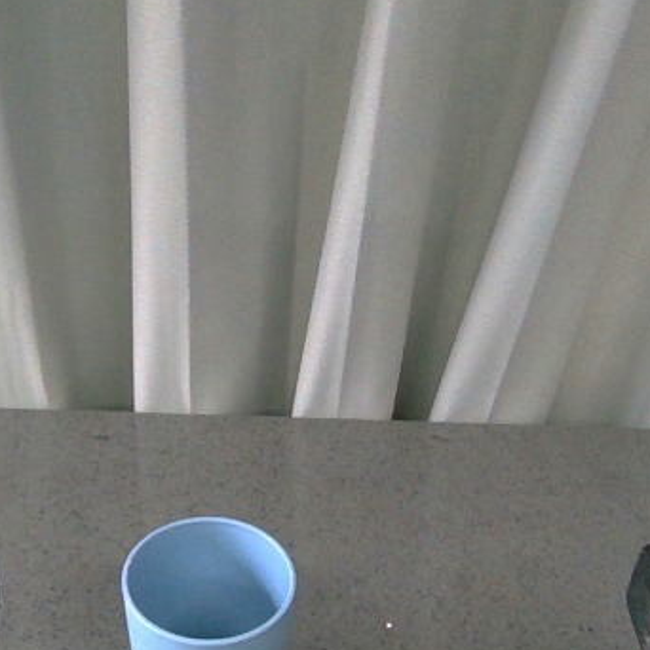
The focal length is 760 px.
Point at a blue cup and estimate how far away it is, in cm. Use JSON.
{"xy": [208, 582], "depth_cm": 39.1}
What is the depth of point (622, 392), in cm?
66.6
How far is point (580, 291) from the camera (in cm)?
58.3
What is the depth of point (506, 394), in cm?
64.1
